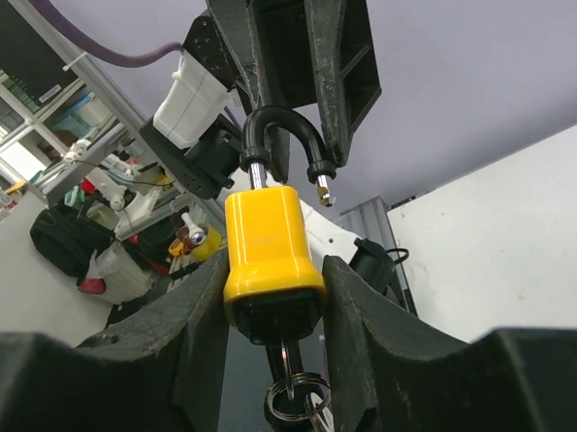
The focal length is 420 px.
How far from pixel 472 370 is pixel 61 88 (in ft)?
3.103

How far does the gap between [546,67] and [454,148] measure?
0.650 ft

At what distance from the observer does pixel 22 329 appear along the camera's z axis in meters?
2.165

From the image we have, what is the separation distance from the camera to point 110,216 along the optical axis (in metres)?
2.349

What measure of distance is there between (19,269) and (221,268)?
260.1 centimetres

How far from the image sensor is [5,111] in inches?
94.56

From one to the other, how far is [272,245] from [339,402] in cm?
4.4

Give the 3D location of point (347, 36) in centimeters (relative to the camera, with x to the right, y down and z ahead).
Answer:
(2.8, -8.6, 19.9)

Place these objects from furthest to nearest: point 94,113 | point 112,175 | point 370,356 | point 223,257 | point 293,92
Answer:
point 94,113 → point 112,175 → point 293,92 → point 223,257 → point 370,356

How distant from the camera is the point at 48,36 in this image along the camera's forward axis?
2.072ft

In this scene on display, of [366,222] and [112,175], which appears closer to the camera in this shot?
[366,222]

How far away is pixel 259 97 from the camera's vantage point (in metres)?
0.166

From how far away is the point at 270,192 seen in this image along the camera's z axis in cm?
12.7

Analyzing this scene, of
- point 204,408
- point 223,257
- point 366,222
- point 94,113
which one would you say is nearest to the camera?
point 204,408

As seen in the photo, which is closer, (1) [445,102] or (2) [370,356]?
(2) [370,356]

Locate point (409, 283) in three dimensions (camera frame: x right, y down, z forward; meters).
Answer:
(0.196, 0.109, 0.684)

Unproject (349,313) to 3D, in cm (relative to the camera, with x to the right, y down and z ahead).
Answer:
(1.3, 2.1, 9.2)

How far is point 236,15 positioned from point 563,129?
2.652 feet

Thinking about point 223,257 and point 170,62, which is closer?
point 223,257

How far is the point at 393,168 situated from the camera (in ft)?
2.726

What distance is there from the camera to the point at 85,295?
2588 mm

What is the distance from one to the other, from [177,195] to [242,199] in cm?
132.3

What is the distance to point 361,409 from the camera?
0.076 m
